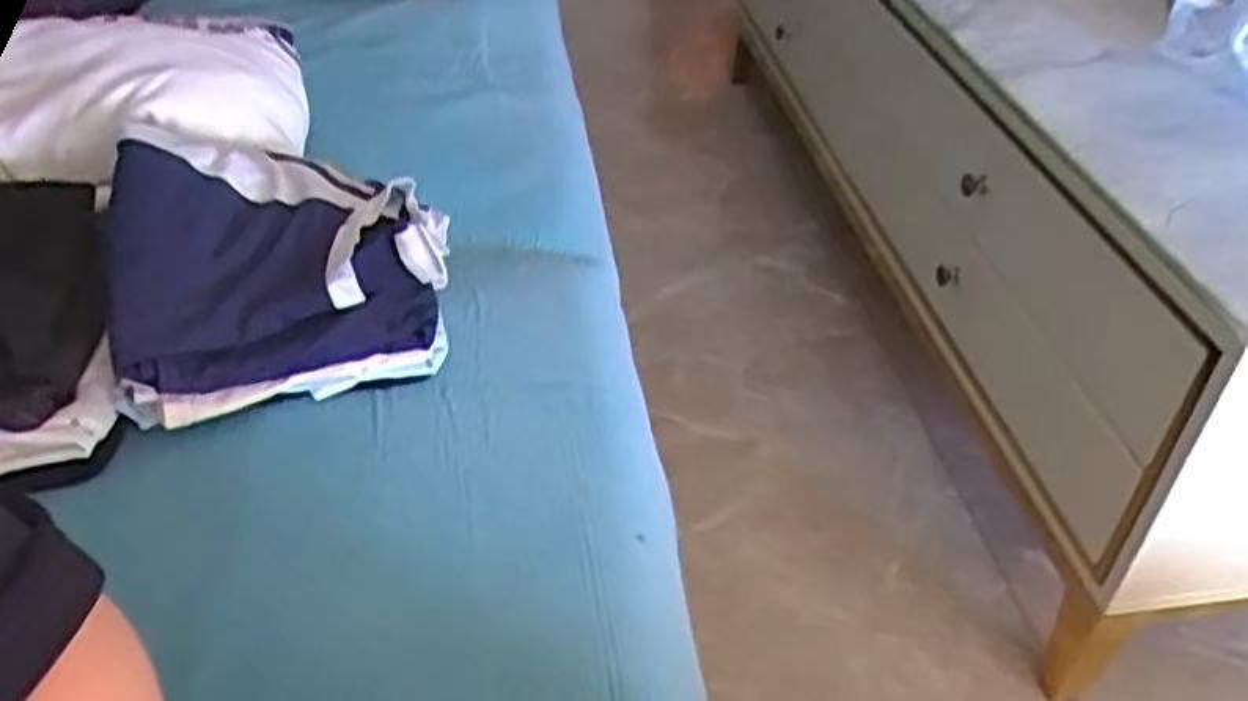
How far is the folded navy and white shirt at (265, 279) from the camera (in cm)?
69.1
